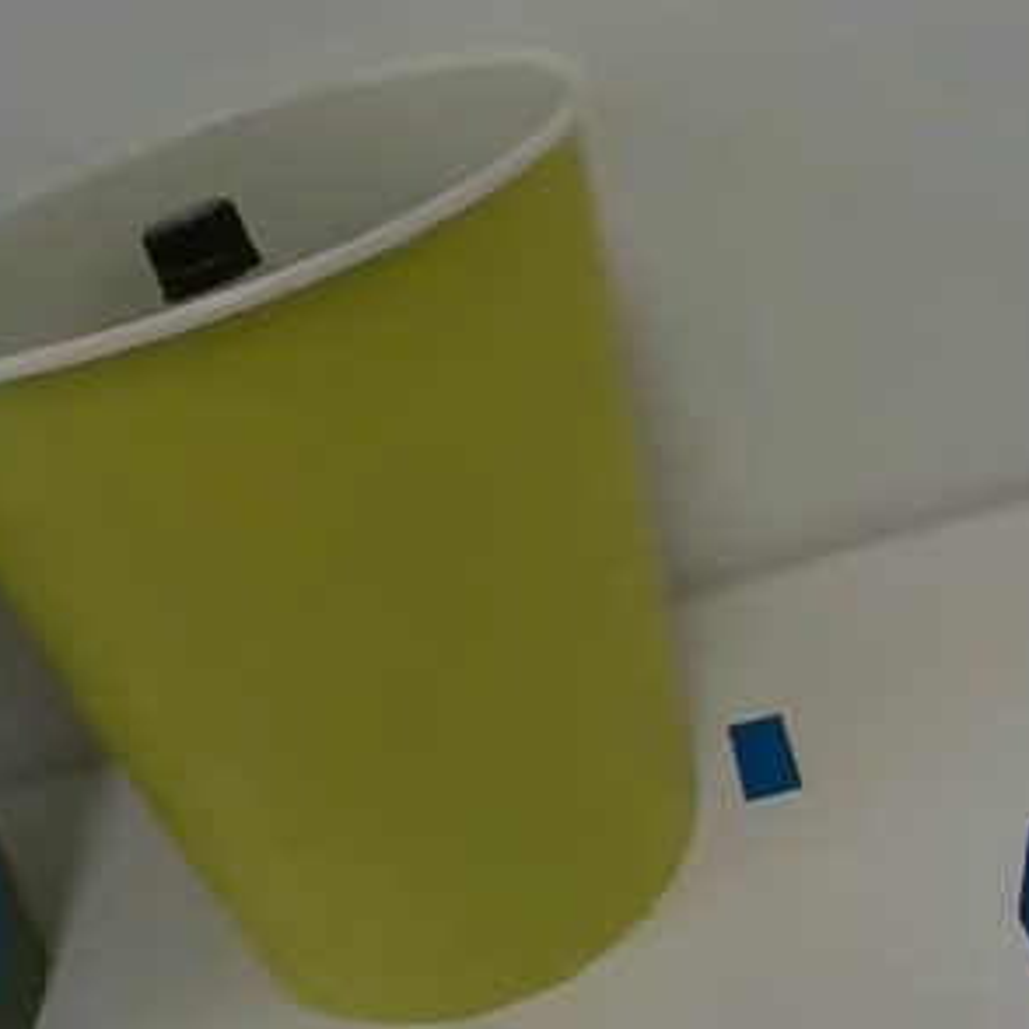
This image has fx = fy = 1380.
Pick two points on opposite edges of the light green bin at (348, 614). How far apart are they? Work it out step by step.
Actual size ≈ 28.2 cm
Edges: (172, 137), (429, 1017)
Size in pixels = √((429 - 172)² + (1017 - 137)²) = 917 px
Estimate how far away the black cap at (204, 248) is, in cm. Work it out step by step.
Actual size ≈ 3.1 cm
Edges: (155, 269), (245, 231)
Size in pixels = √((245 - 155)² + (269 - 231)²) = 98 px
Depth = focal length · actual size / size in pixels = 1380 · 3.1 / 98 = 43.7 cm
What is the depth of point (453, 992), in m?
0.388
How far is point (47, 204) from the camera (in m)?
0.435
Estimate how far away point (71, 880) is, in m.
0.500
